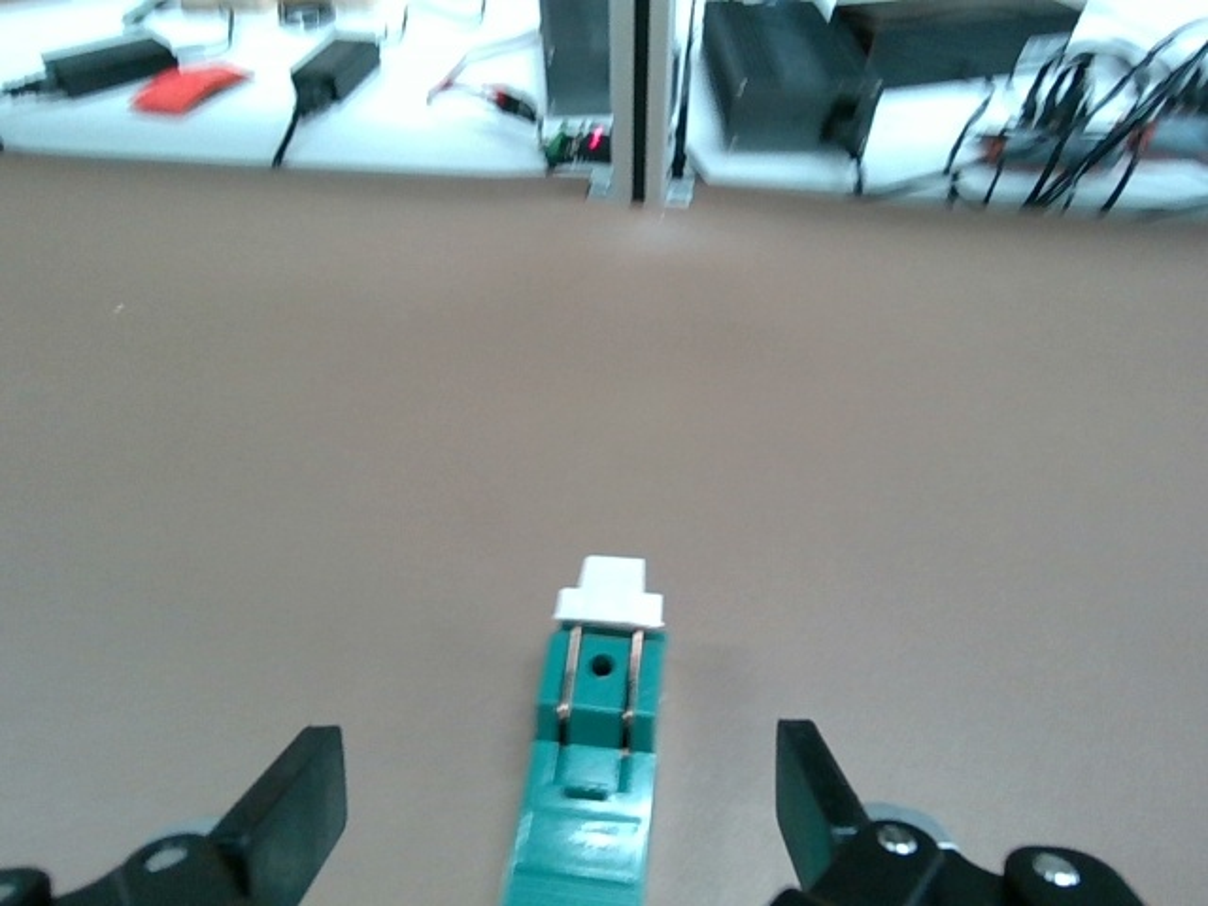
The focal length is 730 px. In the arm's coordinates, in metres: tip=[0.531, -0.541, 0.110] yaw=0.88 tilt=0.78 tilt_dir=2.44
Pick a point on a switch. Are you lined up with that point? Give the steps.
Switch: at (595, 757)
Where the gripper would land if it went straight down: (579, 826)
Gap right in the picture ~ 0.005 m
Gap up in the picture ~ 0.021 m
Picture right, in the arm's axes = (cos(yaw), sin(yaw)) = (cos(0.88), sin(0.88)) = (0.637, 0.771)
Picture up, in the arm's axes = (-sin(yaw), cos(yaw)) = (-0.771, 0.637)
Move = gap right * picture right + gap up * picture up = 0.005 * (0.637, 0.771) + 0.021 * (-0.771, 0.637) = (-0.013, 0.017) m
Goal = tip + move = (0.531, -0.541) + (-0.013, 0.017) = (0.518, -0.524) m
Distance to move = sqrt((-0.013)**2 + 0.017**2) = 0.021 m
Lined up (within 0.02 m)? 0.021 >= 0.02, so no
